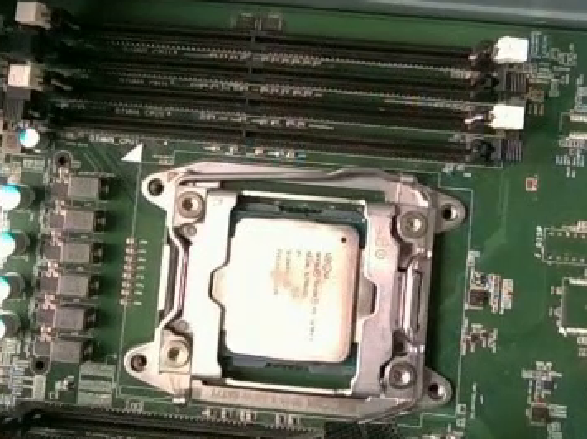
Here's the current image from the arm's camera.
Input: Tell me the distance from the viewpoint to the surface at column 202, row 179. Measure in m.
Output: Depth: 0.209 m.
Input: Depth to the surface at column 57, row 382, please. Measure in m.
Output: Maybe 0.214 m.
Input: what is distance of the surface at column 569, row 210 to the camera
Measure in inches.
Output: About 8.1 in from the camera.
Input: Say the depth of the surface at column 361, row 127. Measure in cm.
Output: Estimated at 20.8 cm.
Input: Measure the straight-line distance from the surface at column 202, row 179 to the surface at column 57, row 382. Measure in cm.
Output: 8.0 cm or so.
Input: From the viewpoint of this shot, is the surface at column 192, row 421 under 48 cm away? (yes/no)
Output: yes
